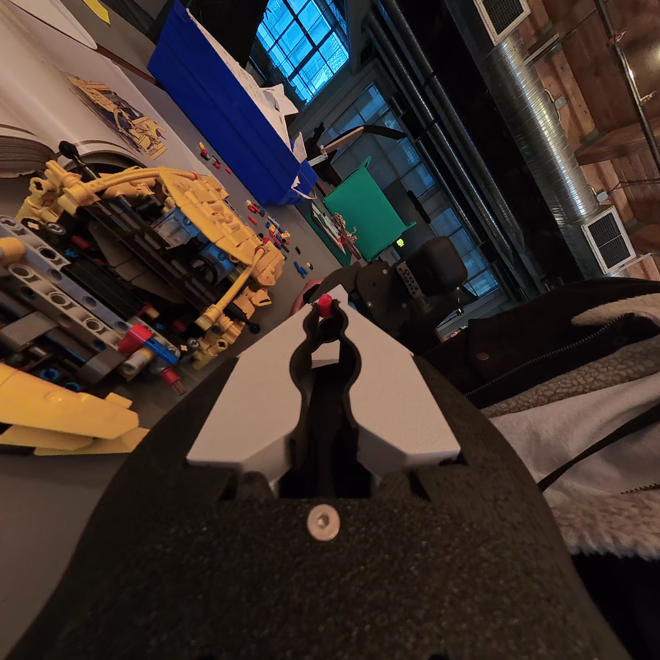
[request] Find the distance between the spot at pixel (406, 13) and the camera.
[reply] 4.16 metres
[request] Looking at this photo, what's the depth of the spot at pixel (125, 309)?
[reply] 0.13 metres
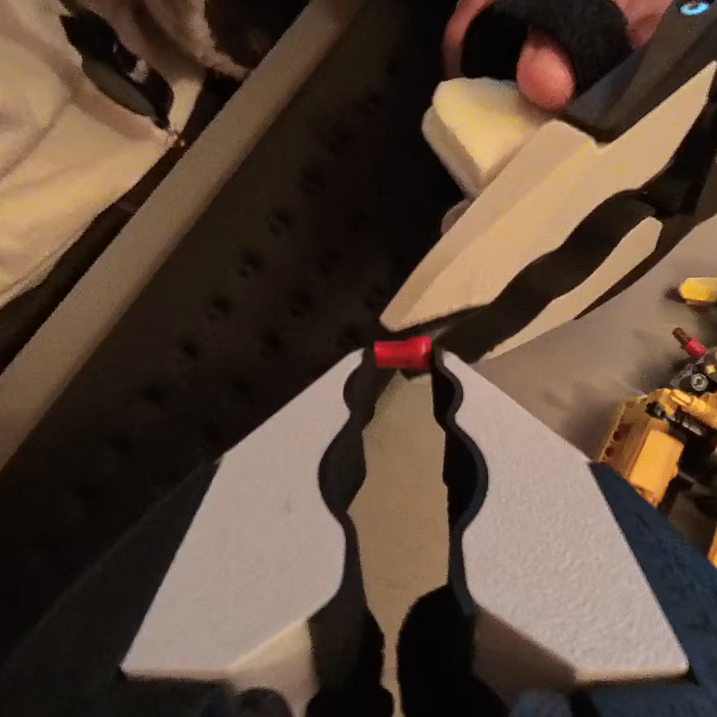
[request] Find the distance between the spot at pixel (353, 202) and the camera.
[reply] 0.23 metres
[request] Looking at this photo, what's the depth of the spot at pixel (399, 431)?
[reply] 0.24 metres
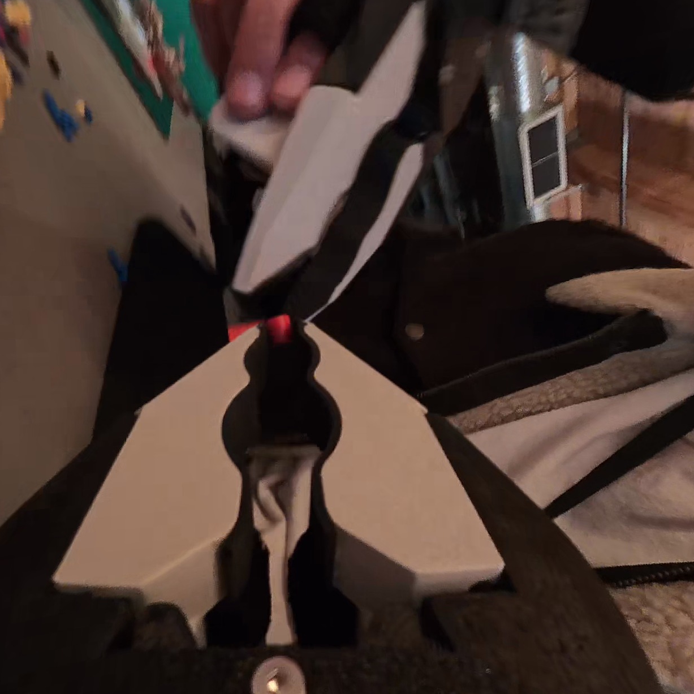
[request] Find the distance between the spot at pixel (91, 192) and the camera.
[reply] 0.31 metres
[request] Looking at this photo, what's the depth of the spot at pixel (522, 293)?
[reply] 0.37 metres
